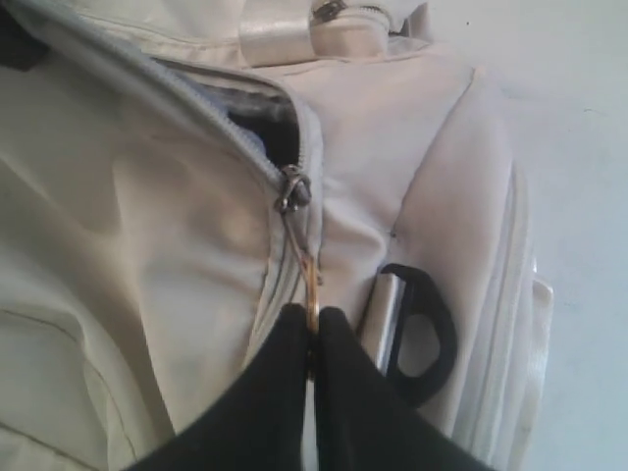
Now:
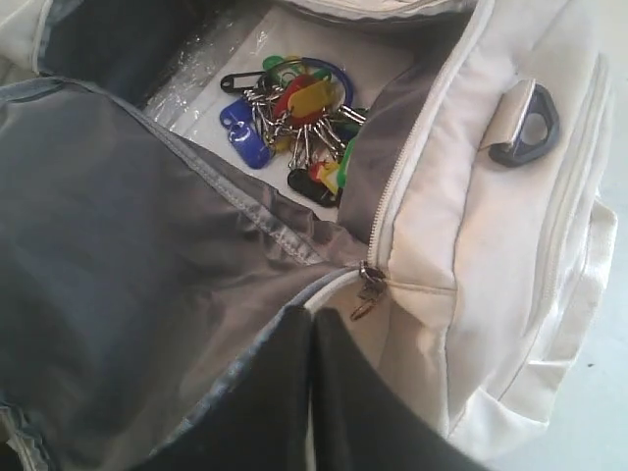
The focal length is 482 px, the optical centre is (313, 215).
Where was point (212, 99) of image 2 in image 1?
out of view
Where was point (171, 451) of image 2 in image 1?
on the gripper
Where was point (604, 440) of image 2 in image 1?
out of view
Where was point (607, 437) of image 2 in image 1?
out of view
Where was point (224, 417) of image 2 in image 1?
on the gripper
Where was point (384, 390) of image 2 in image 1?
on the gripper
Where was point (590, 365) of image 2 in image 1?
out of view
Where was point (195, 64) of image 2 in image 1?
out of view
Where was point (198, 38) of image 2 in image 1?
out of view
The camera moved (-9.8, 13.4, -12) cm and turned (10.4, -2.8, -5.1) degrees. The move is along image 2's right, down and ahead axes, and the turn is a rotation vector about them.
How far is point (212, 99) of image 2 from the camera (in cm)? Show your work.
Same point in image 1: out of view, so can't triangulate
Estimated depth: about 44.9 cm
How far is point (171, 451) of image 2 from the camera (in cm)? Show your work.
Same point in image 1: it moves with the camera, so can't triangulate
Estimated depth: about 6.1 cm
